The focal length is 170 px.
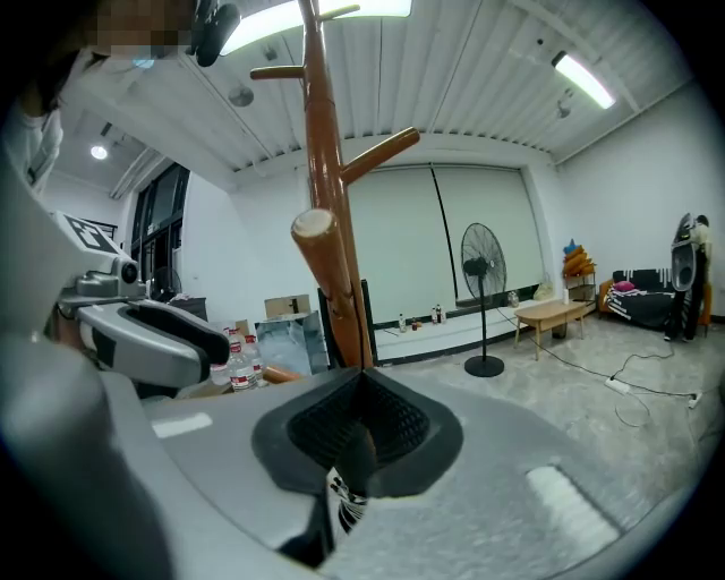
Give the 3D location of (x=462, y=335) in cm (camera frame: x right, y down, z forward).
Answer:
(114.5, 58.5, 177.9)

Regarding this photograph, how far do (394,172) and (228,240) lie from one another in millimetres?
2413

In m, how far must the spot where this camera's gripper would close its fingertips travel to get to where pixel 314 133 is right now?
0.197

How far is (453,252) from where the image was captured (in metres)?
1.990

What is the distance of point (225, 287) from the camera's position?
6.409 ft

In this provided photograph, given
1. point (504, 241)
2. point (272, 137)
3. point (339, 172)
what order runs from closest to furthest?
point (339, 172), point (272, 137), point (504, 241)

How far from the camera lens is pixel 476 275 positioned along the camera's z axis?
1.412 metres

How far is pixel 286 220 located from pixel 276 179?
2.056 feet

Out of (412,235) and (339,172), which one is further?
(412,235)

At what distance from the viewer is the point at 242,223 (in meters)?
1.935

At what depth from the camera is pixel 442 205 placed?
198.2cm

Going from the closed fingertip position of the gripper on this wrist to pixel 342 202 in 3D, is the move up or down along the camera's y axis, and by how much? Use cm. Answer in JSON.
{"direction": "up", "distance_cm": 12.2}

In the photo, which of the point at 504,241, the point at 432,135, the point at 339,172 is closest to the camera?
the point at 339,172

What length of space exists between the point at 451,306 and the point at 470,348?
0.568m

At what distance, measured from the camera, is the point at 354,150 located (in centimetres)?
177.1

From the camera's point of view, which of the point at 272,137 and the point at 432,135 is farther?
the point at 432,135

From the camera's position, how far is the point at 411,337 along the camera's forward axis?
71.08 inches

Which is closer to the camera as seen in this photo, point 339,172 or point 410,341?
point 339,172

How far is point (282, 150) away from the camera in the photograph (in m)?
1.701

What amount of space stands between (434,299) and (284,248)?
1.919 metres

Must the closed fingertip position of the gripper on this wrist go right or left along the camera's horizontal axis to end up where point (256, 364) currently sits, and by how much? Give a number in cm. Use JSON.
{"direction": "left", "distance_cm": 105.7}

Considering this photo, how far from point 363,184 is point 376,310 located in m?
1.624

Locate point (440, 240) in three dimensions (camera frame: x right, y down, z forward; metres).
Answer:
(0.951, -0.555, 1.995)

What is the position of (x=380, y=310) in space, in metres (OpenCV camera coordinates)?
(0.198, 0.310, 2.043)

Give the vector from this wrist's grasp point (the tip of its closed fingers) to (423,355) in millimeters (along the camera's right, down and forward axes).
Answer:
(686, 746, 1715)

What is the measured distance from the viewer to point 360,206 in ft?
6.673

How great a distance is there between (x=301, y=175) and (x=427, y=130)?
5.559ft
